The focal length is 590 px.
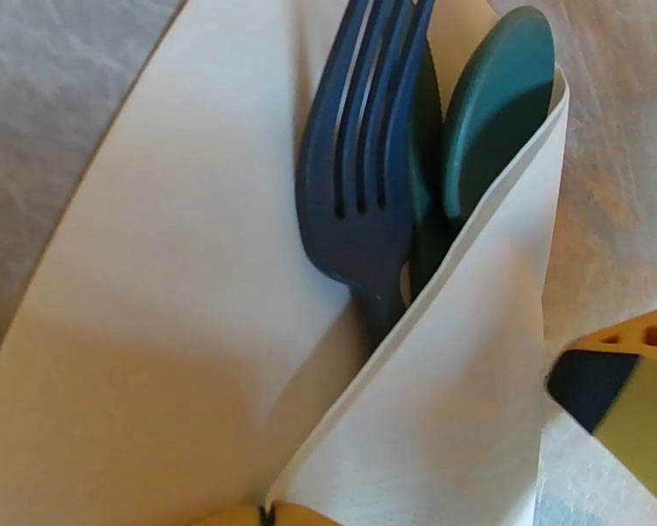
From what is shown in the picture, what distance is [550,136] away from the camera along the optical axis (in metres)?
0.106

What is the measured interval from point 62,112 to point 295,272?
4.4cm

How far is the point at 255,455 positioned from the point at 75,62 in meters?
0.067

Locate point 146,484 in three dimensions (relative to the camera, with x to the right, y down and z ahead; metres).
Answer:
(-0.027, 0.034, 0.081)

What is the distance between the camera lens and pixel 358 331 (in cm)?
10.4

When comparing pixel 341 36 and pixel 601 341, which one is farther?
pixel 601 341

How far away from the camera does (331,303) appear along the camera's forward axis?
0.326 ft

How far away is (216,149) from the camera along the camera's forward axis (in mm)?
81

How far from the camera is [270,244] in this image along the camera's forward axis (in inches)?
3.52

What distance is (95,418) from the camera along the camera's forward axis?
75 mm

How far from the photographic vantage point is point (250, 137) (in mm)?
85

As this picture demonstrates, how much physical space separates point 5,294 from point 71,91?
1.08 inches

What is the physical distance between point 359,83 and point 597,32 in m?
0.117

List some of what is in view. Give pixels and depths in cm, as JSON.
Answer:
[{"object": "fork", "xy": [362, 148], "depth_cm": 9.0}, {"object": "paper napkin", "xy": [175, 253], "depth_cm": 7.9}]

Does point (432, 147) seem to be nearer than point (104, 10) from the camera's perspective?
No

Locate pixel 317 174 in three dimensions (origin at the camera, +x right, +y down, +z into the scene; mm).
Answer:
(-2, -13, 88)

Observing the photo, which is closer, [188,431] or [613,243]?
[188,431]

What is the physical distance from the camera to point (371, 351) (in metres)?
0.103
